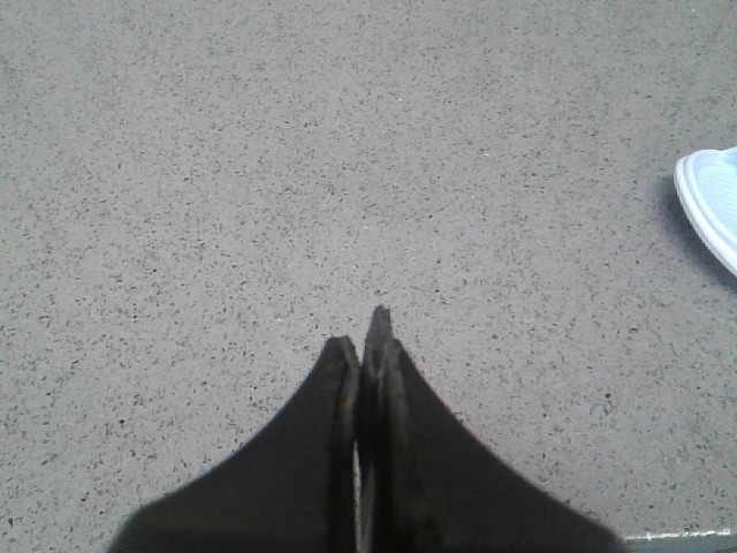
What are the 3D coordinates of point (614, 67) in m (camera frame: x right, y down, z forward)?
(0.179, -0.134, 0.417)

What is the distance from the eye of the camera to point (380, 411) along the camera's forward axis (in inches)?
4.11

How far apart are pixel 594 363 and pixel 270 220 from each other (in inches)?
7.94

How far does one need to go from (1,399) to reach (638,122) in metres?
0.415

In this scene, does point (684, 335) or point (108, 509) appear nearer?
point (108, 509)

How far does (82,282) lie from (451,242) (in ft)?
0.711

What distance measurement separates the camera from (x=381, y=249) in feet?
1.097

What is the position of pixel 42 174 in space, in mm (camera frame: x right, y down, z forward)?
(-218, -51, 379)

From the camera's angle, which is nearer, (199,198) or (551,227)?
(551,227)

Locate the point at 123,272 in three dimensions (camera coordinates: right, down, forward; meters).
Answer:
(-0.144, 0.013, 0.333)

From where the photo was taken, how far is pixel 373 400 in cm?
11.1

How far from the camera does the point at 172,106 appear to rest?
0.412 m

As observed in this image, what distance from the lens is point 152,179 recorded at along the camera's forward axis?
37.3 cm

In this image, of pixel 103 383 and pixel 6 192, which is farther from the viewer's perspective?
pixel 6 192

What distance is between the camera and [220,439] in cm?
27.6

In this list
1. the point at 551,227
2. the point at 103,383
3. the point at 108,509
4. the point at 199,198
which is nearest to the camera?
the point at 108,509

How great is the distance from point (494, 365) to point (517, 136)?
0.167 metres

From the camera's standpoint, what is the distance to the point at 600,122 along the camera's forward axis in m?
0.386

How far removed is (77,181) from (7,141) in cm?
7.3

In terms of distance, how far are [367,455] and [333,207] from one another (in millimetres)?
255

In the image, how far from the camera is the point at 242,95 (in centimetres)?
41.6

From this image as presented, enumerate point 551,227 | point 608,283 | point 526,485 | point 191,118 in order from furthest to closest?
point 191,118
point 551,227
point 608,283
point 526,485

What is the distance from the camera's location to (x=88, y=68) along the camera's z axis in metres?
0.440
